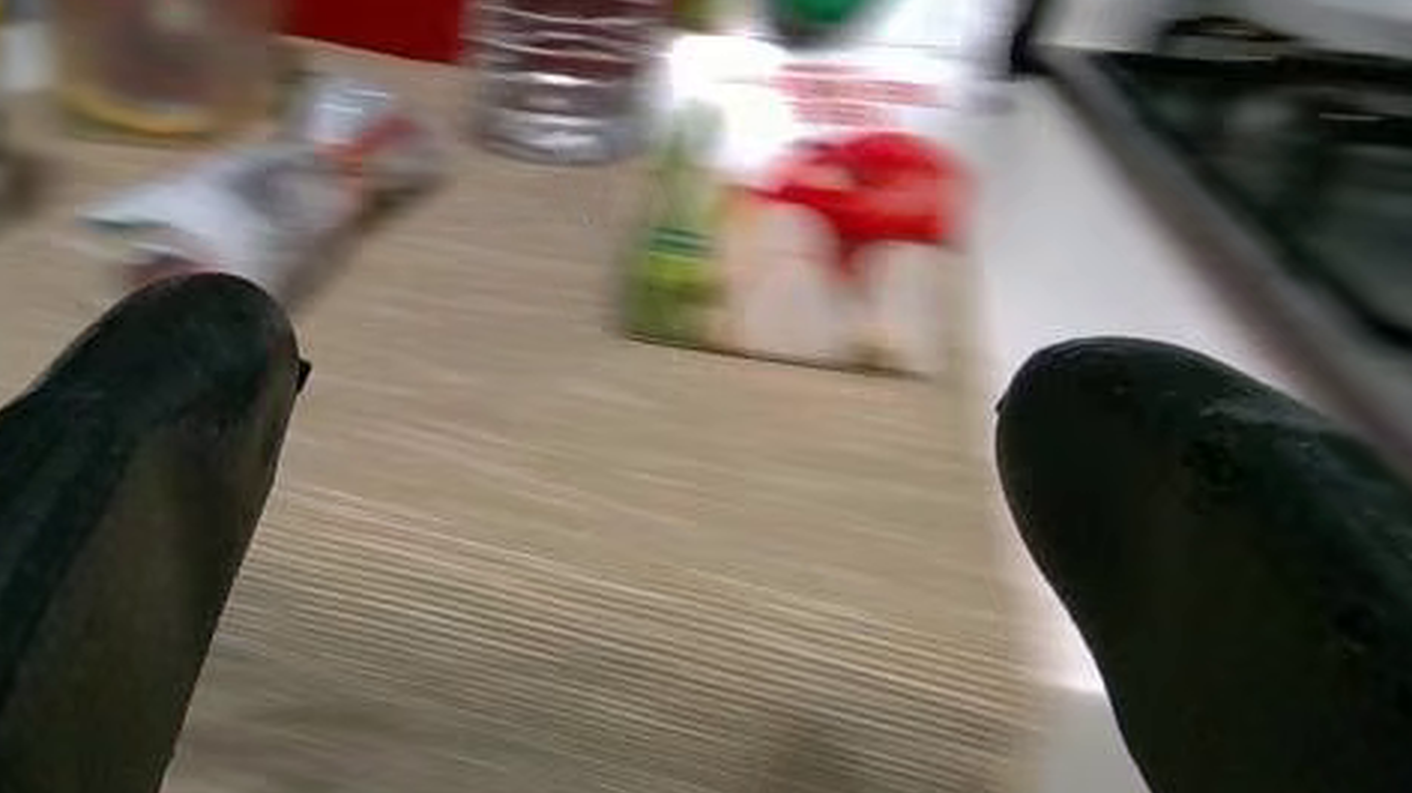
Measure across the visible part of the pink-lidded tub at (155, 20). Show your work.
True span: about 7.2 cm
Edges: (52, 20), (276, 20)
Span in the image = 276 - 52 = 224 px
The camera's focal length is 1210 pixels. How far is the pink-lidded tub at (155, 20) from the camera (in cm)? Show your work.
Depth = focal length * true span / span in the image = 1210 * 7.2 / 224 = 38.9 cm
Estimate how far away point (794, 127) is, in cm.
24.9
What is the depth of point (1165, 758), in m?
0.08
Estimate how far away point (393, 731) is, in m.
0.19
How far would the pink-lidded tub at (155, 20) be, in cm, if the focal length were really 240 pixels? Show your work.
Depth = focal length * true span / span in the image = 240 * 7.2 / 224 = 7.7 cm
